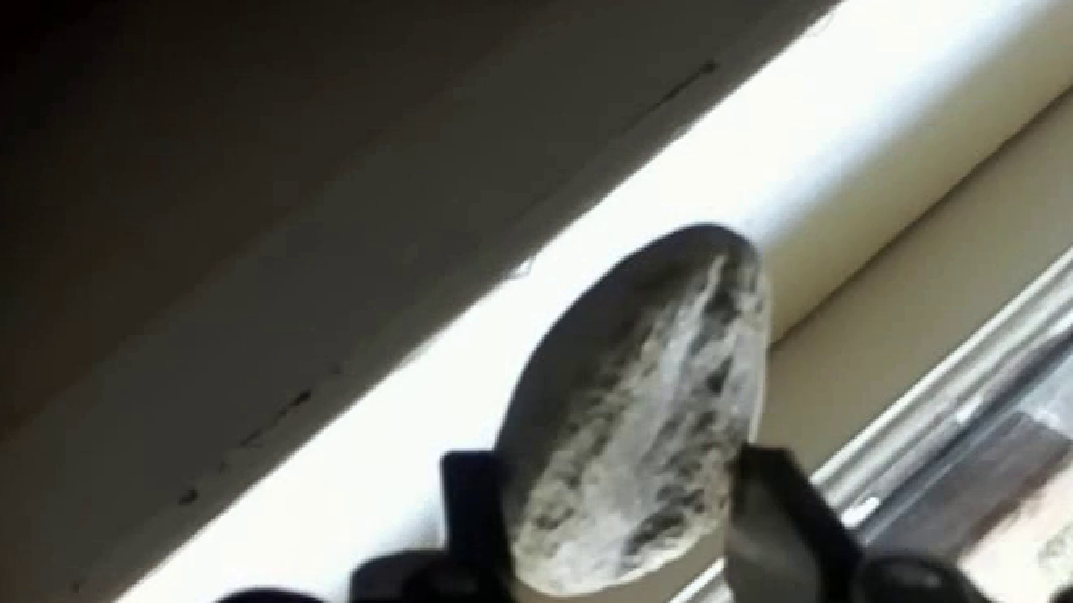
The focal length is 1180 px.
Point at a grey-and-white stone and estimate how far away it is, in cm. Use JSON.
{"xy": [634, 403], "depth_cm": 14.9}
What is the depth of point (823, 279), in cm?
35.1
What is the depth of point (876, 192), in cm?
34.6
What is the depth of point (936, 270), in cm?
35.0
